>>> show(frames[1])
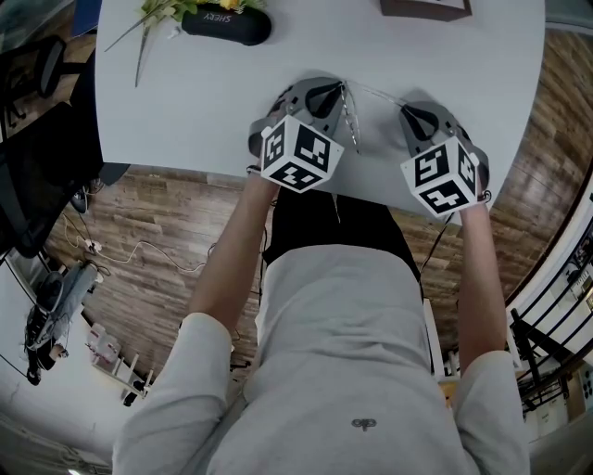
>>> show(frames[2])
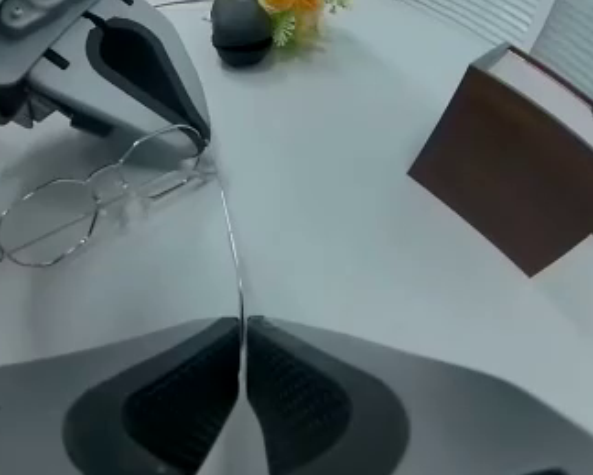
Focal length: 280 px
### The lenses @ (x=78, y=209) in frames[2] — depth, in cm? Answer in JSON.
{"value_cm": 14.6}

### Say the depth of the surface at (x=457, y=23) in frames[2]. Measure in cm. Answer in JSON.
{"value_cm": 61.0}

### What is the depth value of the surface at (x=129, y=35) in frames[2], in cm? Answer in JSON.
{"value_cm": 11.3}

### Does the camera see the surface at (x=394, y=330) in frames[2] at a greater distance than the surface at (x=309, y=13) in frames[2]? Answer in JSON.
{"value": false}

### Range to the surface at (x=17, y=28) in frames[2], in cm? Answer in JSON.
{"value_cm": 5.8}

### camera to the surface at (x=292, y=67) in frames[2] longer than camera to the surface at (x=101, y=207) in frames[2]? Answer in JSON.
{"value": true}

